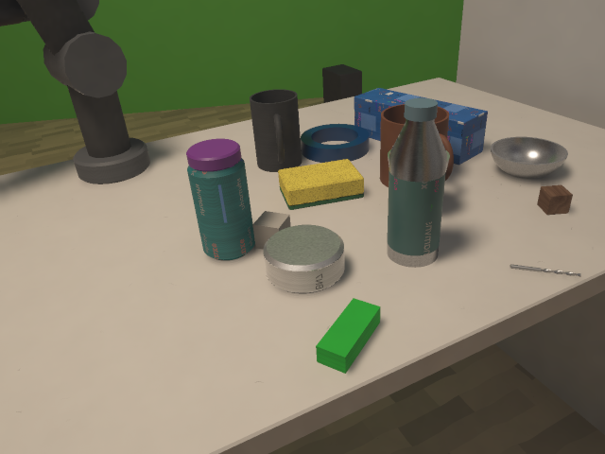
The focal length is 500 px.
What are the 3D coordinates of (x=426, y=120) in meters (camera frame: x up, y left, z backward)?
(0.098, -0.115, -0.461)

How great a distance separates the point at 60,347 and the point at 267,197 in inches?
12.87

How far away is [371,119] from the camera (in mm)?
831

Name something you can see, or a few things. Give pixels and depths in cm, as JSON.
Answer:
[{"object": "mug", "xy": [273, 124], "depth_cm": 71.9}, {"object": "block", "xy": [348, 335], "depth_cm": 42.4}, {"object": "bowl", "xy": [527, 155], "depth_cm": 72.6}]

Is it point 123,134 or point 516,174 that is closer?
point 516,174

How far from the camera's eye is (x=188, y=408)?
1.290 feet

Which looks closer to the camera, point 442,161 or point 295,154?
point 442,161

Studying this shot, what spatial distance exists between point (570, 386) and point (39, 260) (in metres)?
1.114

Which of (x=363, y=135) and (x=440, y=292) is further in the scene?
(x=363, y=135)

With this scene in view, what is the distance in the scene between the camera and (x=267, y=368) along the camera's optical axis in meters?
0.423

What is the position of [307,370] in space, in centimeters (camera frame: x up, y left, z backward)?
(-12.0, -0.4, -41.9)

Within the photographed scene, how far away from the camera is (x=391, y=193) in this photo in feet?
1.659

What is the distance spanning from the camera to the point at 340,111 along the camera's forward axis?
98.2 centimetres

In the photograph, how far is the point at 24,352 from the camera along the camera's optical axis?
1.507 ft

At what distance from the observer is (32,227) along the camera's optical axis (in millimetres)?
660

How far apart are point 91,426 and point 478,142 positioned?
631 mm

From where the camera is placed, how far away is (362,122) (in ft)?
2.786

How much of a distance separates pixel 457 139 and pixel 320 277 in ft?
1.162
